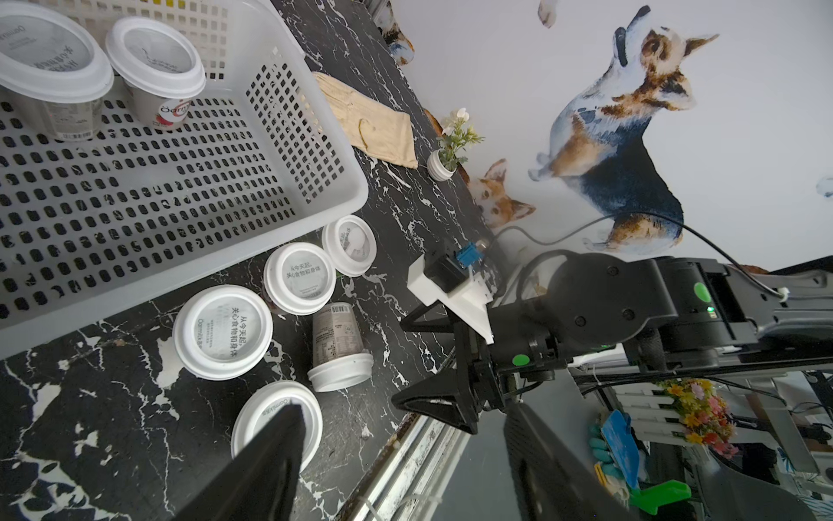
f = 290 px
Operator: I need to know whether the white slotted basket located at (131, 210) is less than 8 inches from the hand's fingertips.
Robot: no
